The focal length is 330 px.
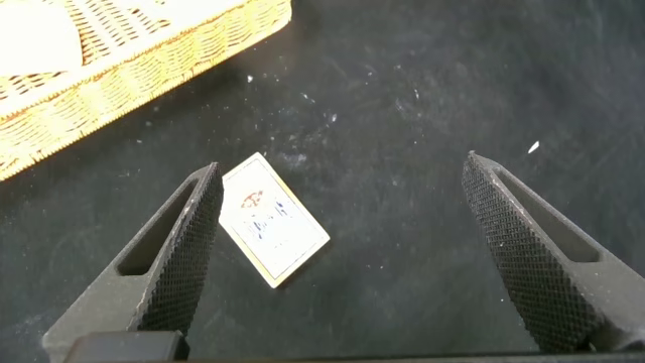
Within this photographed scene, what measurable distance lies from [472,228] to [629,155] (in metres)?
0.24

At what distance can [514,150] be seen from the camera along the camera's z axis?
0.35 meters

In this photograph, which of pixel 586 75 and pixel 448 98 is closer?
pixel 448 98

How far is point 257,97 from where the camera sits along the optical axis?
12.25 inches

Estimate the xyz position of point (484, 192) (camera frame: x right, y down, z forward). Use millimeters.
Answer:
(54, 4, 105)

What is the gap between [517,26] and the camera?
415mm

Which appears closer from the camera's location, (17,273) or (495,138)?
(17,273)

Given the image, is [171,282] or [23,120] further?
[23,120]

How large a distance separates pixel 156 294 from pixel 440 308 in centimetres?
27.2

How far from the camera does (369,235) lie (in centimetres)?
29.2

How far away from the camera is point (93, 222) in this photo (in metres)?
0.25

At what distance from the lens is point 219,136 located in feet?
0.96

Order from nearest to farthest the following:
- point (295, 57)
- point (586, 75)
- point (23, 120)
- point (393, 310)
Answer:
1. point (23, 120)
2. point (393, 310)
3. point (295, 57)
4. point (586, 75)

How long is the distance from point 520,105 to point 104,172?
433 mm

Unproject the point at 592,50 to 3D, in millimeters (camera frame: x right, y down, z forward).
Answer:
(364, -171, 426)

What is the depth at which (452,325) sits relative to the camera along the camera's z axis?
28.2 cm

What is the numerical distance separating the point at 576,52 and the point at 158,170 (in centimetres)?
51.9

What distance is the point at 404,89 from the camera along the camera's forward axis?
34.9 centimetres

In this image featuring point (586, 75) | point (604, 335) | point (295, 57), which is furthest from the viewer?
point (586, 75)

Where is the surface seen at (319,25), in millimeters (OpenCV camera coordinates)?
(4, -168, 352)

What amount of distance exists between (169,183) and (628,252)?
46.7 centimetres

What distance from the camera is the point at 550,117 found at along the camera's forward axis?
0.38 metres

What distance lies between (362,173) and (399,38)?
17.4 cm
